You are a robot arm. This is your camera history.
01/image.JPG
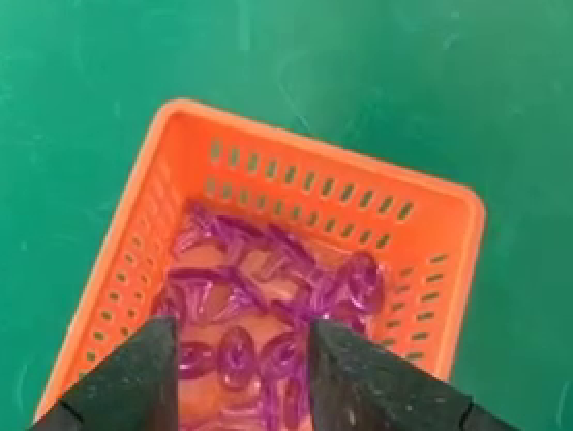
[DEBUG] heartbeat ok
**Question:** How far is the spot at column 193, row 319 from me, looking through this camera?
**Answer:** ~25.7 cm

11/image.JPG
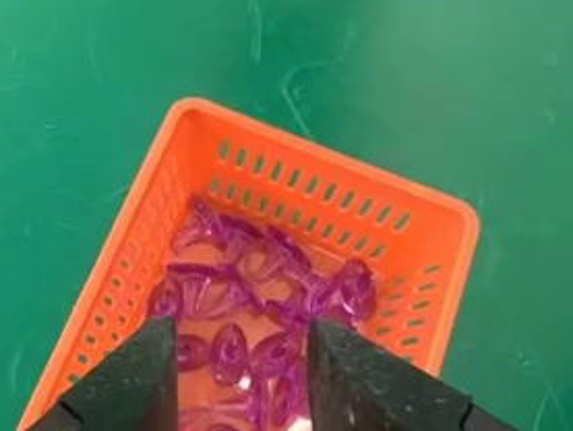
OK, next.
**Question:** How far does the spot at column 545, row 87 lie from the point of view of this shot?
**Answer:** ~33.3 cm

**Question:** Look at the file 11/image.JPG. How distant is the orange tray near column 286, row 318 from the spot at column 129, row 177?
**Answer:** ~8.9 cm

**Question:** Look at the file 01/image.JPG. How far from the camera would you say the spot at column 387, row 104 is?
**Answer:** ~30.3 cm

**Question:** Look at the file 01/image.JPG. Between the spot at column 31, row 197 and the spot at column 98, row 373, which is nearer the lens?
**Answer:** The spot at column 98, row 373

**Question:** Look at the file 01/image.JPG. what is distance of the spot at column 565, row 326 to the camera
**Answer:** ~28.2 cm

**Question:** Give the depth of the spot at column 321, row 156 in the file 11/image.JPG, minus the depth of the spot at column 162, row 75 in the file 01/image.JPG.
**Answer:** -5.6 cm

